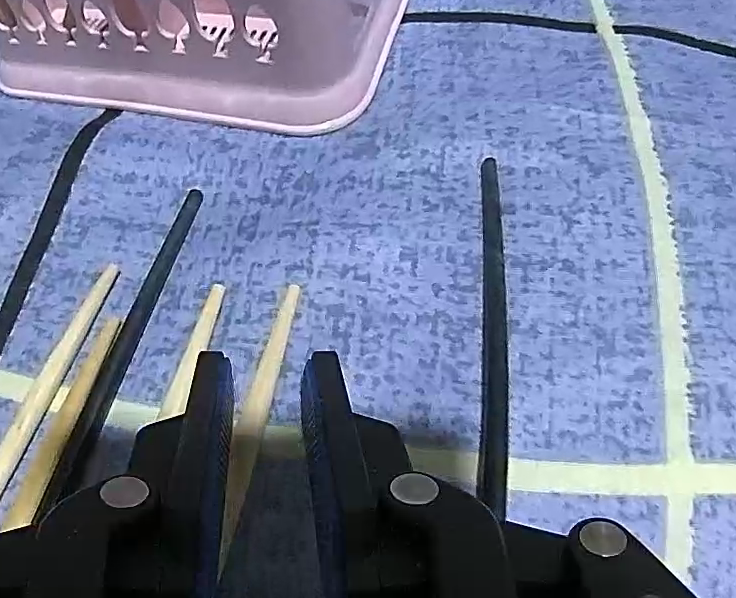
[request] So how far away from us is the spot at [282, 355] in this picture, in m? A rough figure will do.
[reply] 0.14 m.
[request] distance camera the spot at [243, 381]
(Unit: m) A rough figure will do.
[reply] 0.13 m, roughly.
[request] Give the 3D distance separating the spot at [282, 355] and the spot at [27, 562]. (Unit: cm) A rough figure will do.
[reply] Best guess: 8 cm.
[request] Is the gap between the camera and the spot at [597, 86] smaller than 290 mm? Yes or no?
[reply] Yes.
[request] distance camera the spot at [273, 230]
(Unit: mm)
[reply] The depth is 155 mm.
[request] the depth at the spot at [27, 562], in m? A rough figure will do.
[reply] Looks like 0.07 m.
